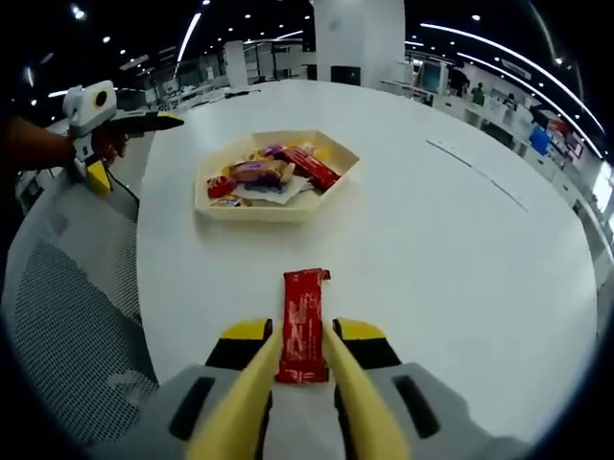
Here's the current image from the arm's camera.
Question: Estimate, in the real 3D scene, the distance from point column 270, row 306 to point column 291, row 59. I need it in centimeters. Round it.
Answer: 626

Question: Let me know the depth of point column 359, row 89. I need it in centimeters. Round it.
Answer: 90

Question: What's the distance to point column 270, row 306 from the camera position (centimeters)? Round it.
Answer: 15

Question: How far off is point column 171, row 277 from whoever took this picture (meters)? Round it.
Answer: 0.17

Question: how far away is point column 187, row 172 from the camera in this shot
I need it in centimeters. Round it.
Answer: 31

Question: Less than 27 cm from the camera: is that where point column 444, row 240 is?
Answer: Yep

